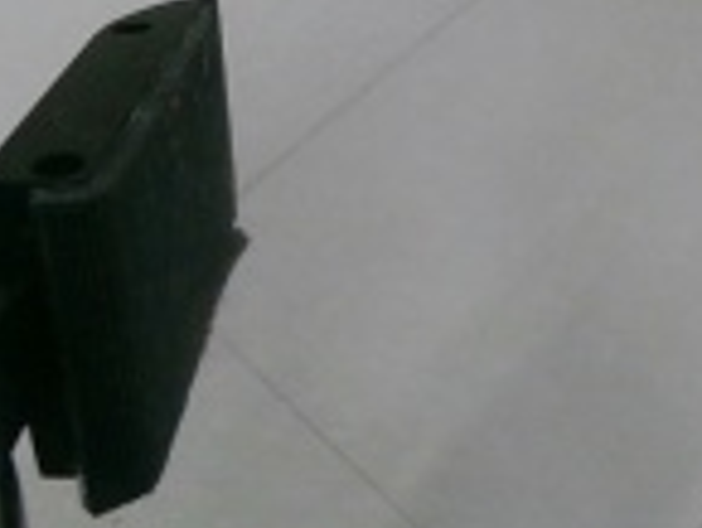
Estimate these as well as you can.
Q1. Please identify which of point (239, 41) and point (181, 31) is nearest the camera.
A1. point (181, 31)

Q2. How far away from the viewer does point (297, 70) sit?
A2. around 198 mm

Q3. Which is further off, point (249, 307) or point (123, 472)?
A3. point (249, 307)

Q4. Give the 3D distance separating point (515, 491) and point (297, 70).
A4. around 89 mm

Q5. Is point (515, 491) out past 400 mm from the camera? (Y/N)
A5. N

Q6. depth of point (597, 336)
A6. around 164 mm

